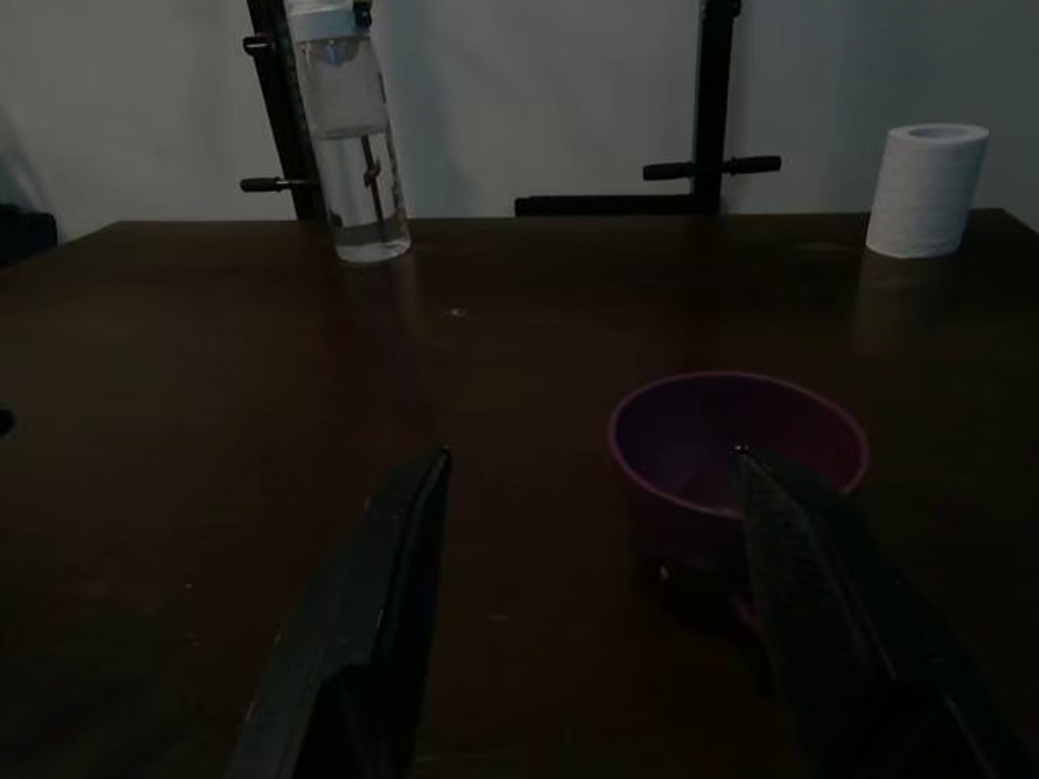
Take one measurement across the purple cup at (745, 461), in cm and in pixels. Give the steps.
Actual size ≈ 8.3 cm
Endpoints: (626, 493), (860, 431)
Size in the image = √((860 - 626)² + (493 - 431)²) = 242 px
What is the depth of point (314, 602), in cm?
7.3
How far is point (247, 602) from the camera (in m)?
0.27
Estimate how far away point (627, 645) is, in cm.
23.8
